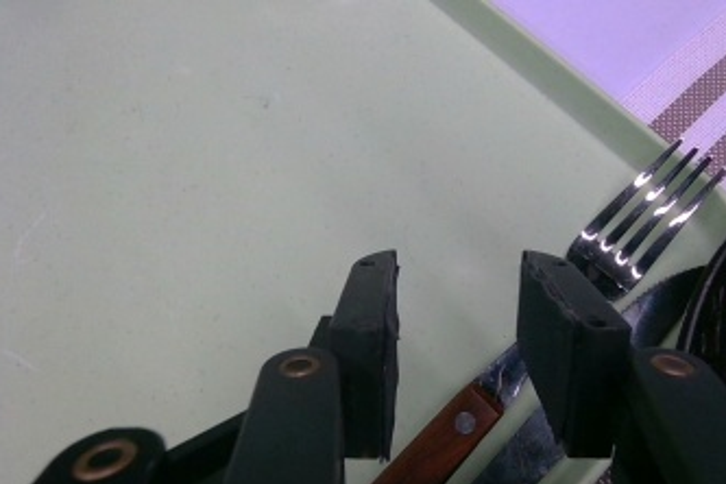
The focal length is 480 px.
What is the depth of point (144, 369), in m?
0.145
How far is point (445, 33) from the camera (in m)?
0.193
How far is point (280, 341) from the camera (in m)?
0.149
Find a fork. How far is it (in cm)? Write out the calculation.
Position in the image: (602, 253)
Opposite edges: (622, 191), (671, 238)
Size in the image = √((671 − 622)² + (238 − 191)²) = 68 px
Real size ≈ 2.2 cm
Depth = focal length × real size ÷ size in the image = 480 × 2.2 ÷ 68 = 15.5 cm
